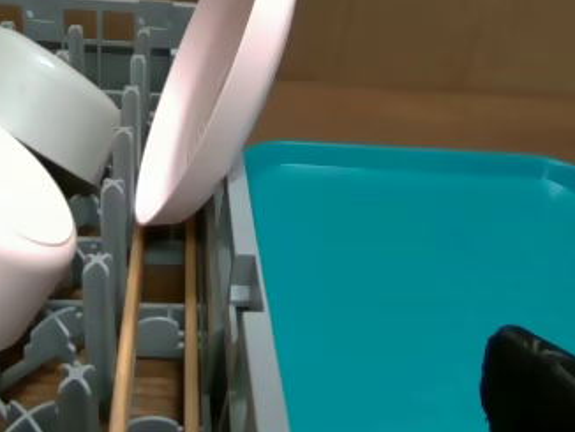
The Euclidean distance from the gripper fingertips to the tray at (427, 244) is 332 millimetres.
